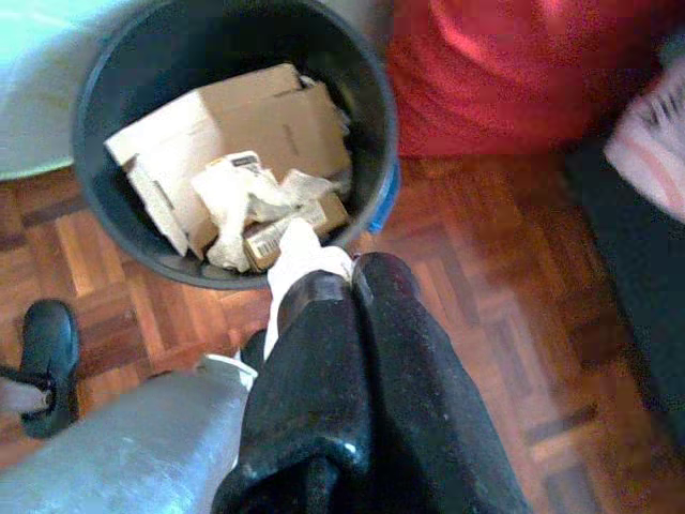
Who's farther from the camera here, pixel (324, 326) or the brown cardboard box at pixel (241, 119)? The brown cardboard box at pixel (241, 119)
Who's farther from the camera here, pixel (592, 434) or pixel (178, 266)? Pixel (592, 434)
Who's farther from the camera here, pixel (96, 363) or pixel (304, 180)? Pixel (96, 363)
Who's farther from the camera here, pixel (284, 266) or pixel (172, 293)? Pixel (172, 293)
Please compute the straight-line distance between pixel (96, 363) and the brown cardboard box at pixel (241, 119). 43.6 cm
